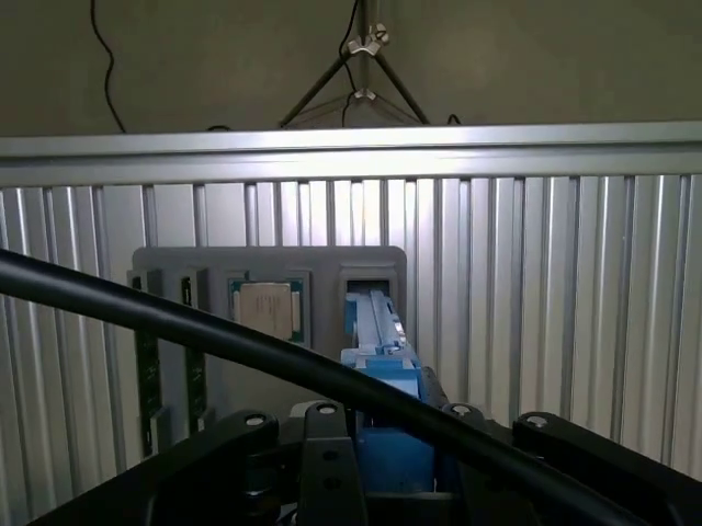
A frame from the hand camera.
In terms of distance to the camera, which is greater: the surface at (675, 392) or the surface at (181, 454)?
(A) the surface at (181, 454)
(B) the surface at (675, 392)
B
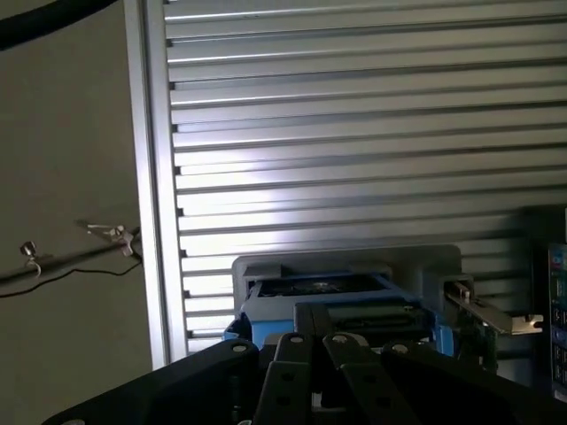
In terms of distance to the camera, which is greater: the surface at (241, 142) or the surface at (72, 274)?
(A) the surface at (241, 142)
(B) the surface at (72, 274)
B
